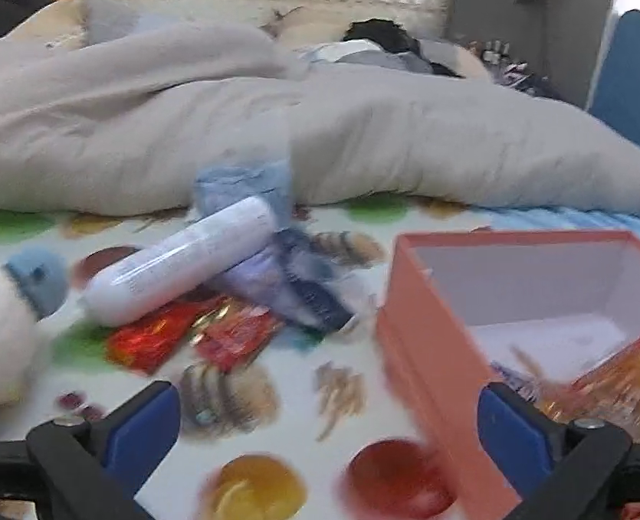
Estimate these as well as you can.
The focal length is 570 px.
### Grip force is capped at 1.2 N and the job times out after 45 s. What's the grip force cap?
1.2 N

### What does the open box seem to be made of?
It seems to be made of cardboard.

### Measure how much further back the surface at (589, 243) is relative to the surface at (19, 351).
~192 millimeters

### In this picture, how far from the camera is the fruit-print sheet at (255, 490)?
~397 millimeters

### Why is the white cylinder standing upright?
It isn't upright; the white cylinder is lying at a slant on its side.

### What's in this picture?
A gripper with blue pads reaches over a food-printed sheet holding a white cylinder, shiny red packets and an open pink box, with a rumpled grey cover behind.

